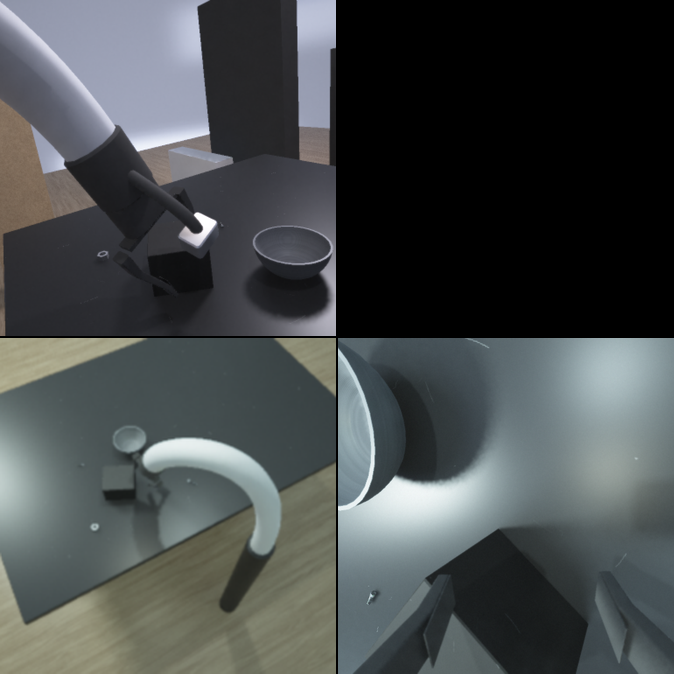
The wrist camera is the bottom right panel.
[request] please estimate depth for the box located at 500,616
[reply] Maybe 0.128 m.
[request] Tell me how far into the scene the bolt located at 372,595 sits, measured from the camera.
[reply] Approximately 0.280 m.
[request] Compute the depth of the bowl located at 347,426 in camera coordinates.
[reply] The bowl located at 347,426 sits about 0.219 m away.
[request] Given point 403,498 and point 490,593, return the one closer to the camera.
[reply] Point 490,593 sits closer.
